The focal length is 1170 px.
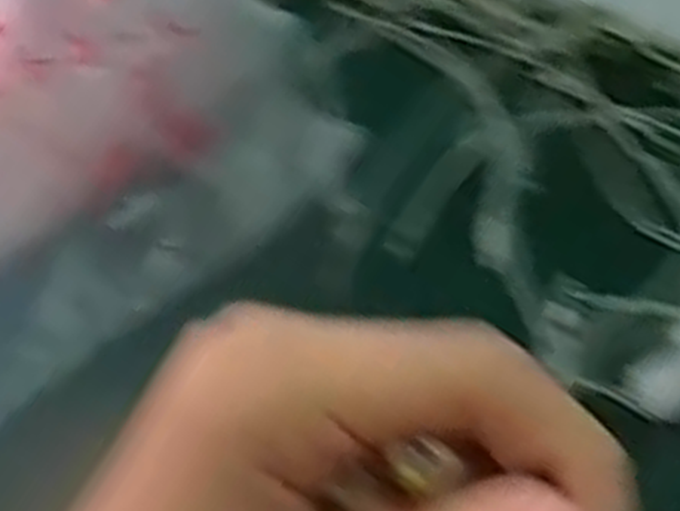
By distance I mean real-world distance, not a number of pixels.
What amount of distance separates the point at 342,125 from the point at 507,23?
0.312ft

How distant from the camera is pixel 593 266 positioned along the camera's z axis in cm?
46.5

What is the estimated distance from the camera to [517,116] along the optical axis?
0.488 m

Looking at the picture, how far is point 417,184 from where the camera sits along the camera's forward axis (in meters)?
0.463

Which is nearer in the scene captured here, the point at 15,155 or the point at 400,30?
the point at 15,155

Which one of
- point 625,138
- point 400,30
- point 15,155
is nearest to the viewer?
point 15,155

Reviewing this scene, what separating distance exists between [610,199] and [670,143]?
4.2 centimetres

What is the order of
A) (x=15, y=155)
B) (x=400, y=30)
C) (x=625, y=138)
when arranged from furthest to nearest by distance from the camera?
1. (x=400, y=30)
2. (x=625, y=138)
3. (x=15, y=155)

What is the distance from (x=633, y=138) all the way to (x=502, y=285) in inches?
3.56

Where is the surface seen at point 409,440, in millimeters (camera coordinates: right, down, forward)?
(10, 28, 181)

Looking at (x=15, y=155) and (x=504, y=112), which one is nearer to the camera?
(x=15, y=155)

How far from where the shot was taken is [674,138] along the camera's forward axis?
49.5 cm

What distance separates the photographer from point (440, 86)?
1.679ft

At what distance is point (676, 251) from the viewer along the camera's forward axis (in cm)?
46.6

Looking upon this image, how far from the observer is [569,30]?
53.4 centimetres

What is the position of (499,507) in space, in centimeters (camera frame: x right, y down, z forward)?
(2.2, 3.6, 17.2)

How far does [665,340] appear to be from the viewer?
419 mm

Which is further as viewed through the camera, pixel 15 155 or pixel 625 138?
pixel 625 138

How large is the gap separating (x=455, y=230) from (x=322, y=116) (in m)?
0.085

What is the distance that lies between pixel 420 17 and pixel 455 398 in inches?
15.17

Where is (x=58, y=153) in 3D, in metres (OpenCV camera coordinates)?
(-0.104, -0.037, 0.425)

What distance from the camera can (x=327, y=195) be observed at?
0.483 m

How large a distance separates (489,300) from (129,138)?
0.150 m
